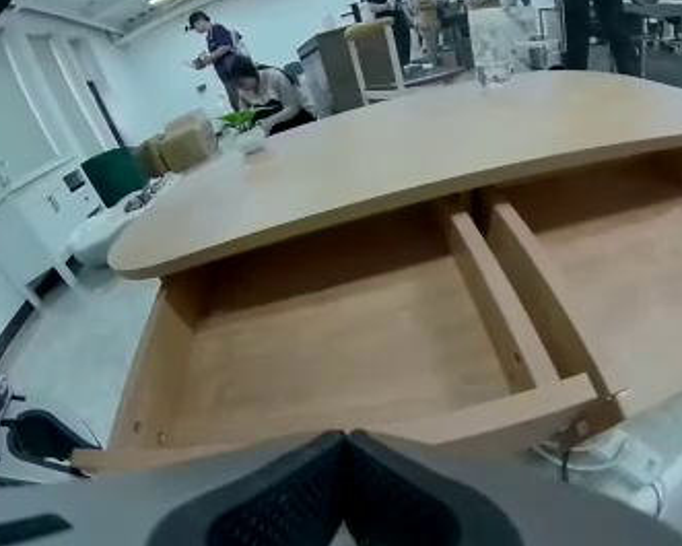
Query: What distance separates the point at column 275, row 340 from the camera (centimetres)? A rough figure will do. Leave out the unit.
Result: 32
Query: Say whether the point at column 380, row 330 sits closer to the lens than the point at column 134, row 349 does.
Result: Yes
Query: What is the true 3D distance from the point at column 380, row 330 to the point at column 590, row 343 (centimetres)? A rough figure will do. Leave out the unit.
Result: 18
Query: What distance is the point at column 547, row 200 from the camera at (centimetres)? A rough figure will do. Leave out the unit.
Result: 36
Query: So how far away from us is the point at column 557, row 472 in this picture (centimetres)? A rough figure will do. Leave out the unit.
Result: 39
